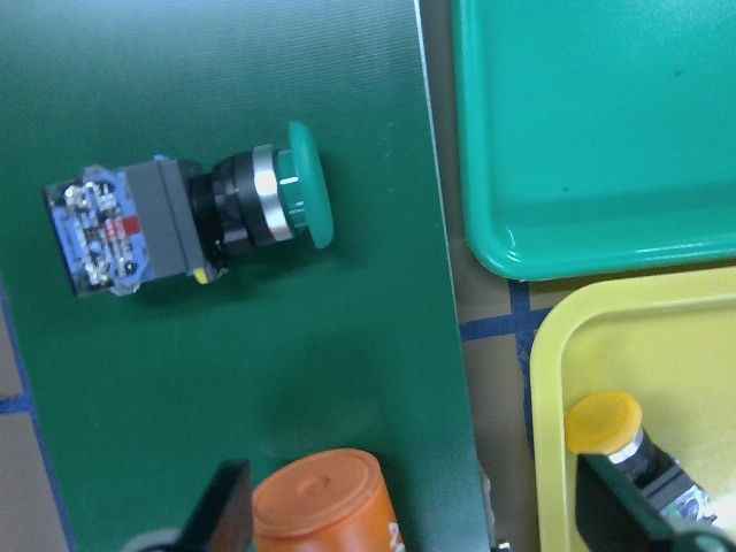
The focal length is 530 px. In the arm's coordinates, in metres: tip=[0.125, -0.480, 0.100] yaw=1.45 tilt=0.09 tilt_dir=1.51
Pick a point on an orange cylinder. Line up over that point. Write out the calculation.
Orange cylinder: at (328, 506)
Going straight down, the gripper lands at: (395, 425)
Error right in the picture ~ -0.024 m
Error up in the picture ~ -0.010 m
Picture right, in the arm's axes = (cos(yaw), sin(yaw)) = (cos(1.45), sin(1.45)) = (0.121, 0.993)
Picture up, in the arm's axes = (-sin(yaw), cos(yaw)) = (-0.993, 0.121)
Move = error right * picture right + error up * picture up = -0.024 * (0.121, 0.993) + (-0.010) * (-0.993, 0.121) = (0.007, -0.025) m
Target = tip + move = (0.125, -0.480) + (0.007, -0.025) = (0.132, -0.505) m
Length of the move = sqrt(0.007**2 + (-0.025)**2) = 0.026 m
Lined up already (within 0.02 m)? 0.026 >= 0.02, so no
